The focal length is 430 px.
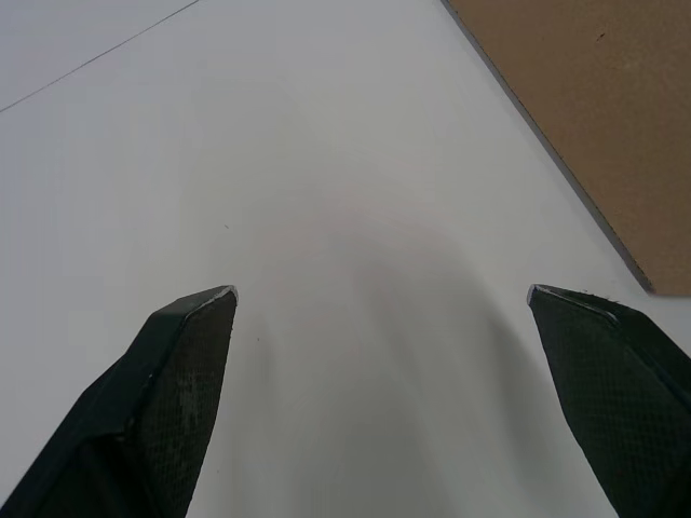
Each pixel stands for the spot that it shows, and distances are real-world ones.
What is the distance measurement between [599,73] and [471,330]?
0.315ft

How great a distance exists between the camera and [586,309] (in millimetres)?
77

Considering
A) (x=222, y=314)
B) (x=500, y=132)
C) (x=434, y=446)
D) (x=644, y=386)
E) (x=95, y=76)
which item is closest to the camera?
(x=644, y=386)

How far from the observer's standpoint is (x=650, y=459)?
0.06 metres

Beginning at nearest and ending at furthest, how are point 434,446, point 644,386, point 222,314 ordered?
point 644,386
point 222,314
point 434,446

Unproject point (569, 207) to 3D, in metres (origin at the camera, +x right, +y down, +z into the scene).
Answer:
(0.073, -0.016, 0.138)

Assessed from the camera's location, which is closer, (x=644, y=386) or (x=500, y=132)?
(x=644, y=386)

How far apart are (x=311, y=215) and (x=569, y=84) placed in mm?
102

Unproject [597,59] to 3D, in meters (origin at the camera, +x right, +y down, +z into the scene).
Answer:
(0.084, -0.066, 0.141)

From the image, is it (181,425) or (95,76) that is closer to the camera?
(181,425)

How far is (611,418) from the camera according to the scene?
7.0 cm

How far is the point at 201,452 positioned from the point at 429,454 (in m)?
0.07

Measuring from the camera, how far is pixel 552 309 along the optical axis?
0.295 feet

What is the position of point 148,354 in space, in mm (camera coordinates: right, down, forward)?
(-30, 15, 65)

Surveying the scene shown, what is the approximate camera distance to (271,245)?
15.4cm

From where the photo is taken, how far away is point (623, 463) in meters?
0.07

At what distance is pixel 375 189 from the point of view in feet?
0.51

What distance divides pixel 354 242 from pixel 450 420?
0.211 ft

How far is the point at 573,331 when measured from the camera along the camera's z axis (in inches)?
3.22

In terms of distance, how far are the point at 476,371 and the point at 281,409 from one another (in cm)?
5.9

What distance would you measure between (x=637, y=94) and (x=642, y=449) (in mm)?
115

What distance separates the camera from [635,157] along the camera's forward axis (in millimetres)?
131

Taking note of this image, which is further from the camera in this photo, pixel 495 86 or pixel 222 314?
pixel 495 86
